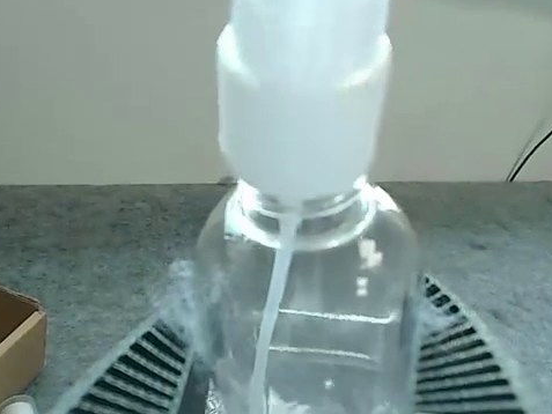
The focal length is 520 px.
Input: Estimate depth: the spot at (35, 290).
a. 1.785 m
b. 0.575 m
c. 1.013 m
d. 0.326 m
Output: d.
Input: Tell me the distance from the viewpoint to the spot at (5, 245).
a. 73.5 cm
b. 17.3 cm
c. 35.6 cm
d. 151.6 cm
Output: c.
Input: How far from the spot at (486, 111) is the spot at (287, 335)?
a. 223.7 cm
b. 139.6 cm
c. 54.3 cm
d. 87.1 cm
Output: c.
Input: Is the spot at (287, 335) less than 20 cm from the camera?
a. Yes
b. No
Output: a.
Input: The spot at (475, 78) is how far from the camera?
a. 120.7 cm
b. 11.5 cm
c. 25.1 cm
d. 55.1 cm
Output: d.
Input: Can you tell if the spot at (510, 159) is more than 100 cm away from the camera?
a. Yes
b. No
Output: b.
